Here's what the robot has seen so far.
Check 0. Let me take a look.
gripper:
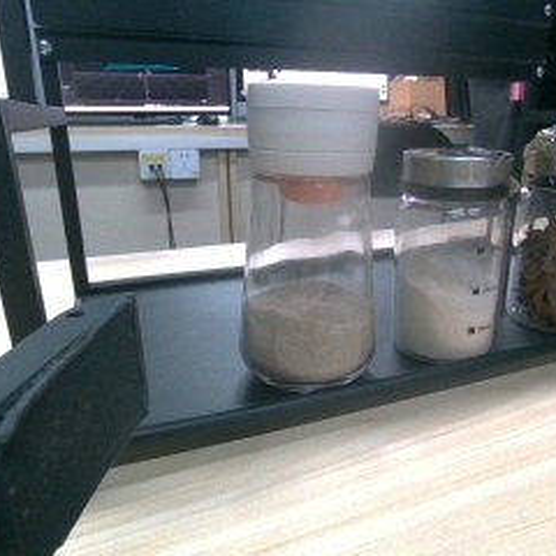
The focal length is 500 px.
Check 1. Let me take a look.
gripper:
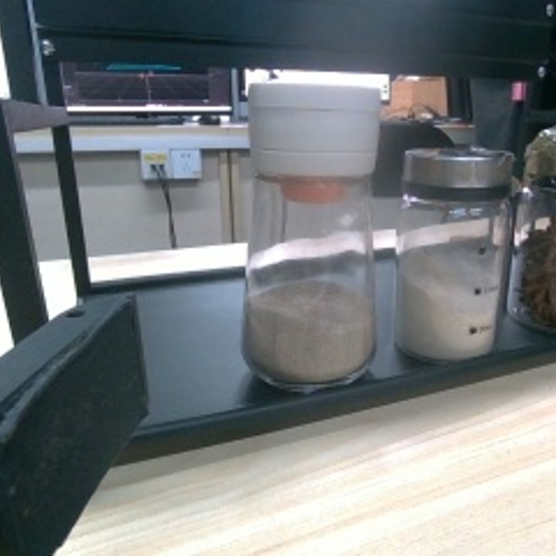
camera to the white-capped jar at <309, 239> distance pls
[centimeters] about 22.3 centimeters
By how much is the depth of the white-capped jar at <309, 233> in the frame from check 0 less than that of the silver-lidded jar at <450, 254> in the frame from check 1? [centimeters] 4.1 centimeters
